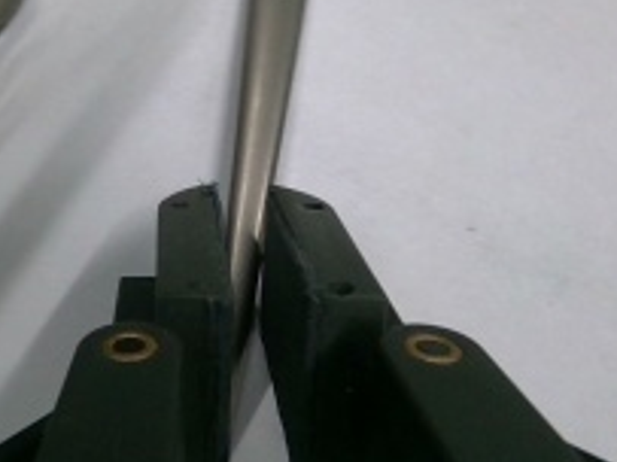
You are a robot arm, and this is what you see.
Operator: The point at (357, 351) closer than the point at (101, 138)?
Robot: yes
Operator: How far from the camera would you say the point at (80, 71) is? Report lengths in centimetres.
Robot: around 12.3 cm
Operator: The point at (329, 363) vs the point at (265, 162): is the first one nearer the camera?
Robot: yes
